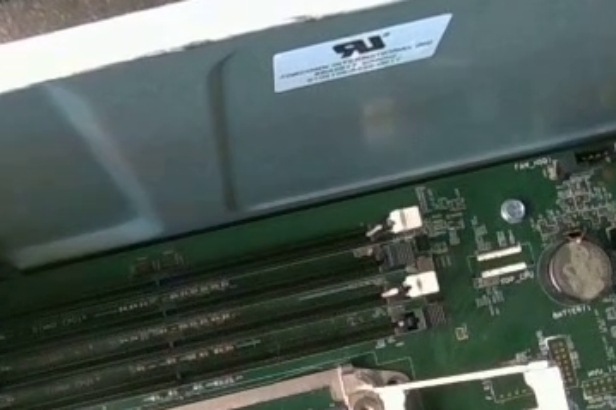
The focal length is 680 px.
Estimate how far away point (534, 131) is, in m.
0.20
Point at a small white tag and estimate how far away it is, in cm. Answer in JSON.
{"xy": [393, 45], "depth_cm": 11.6}
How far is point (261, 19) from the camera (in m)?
0.07
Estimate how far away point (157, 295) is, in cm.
22.0
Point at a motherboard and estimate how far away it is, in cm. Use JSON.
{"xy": [455, 349], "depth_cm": 22.0}
